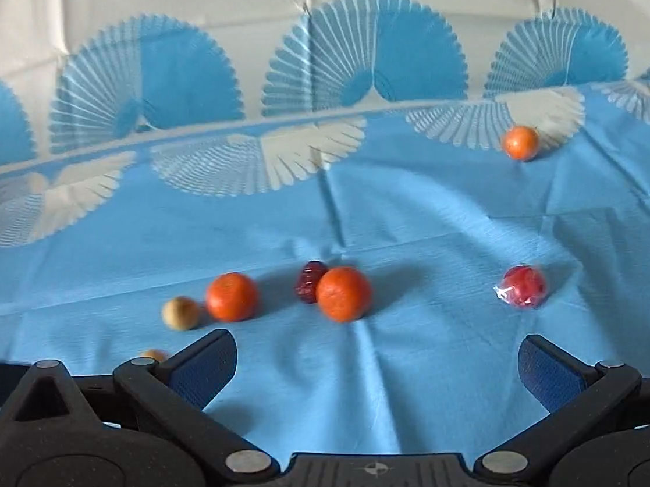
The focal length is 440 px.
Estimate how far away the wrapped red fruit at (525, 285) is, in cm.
30.0
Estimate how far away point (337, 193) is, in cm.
40.2
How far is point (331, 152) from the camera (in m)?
0.459
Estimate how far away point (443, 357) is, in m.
0.261
